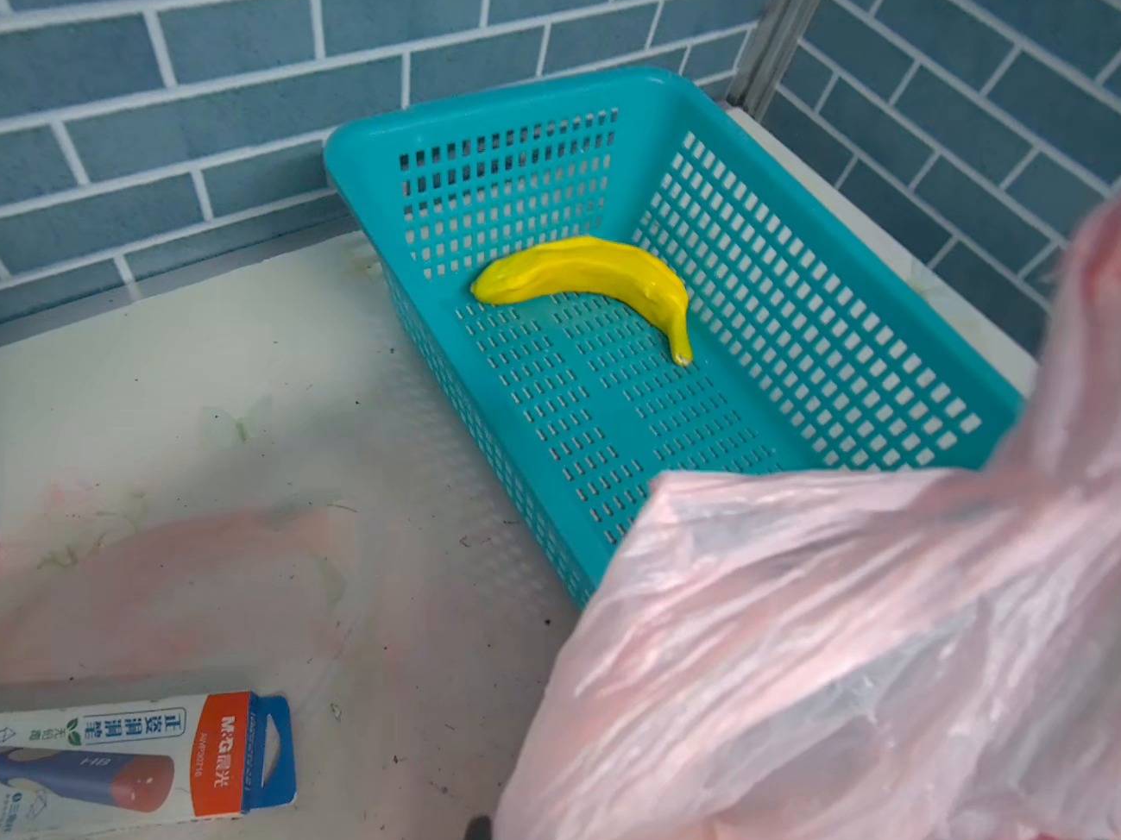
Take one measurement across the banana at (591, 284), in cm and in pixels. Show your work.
True size ≈ 13.4 cm
Edges: (506, 257), (686, 314)
Apparent size = √((686 − 506)² + (314 − 257)²) = 189 px
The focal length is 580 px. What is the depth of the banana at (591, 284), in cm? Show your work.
Distance = focal length × true size / apparent size = 580 × 13.4 / 189 = 41.1 cm
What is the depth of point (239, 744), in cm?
25.6
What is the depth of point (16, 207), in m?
0.333
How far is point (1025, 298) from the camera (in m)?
0.535
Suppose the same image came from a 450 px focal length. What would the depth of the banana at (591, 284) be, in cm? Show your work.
Distance = focal length × true size / apparent size = 450 × 13.4 / 189 = 31.9 cm
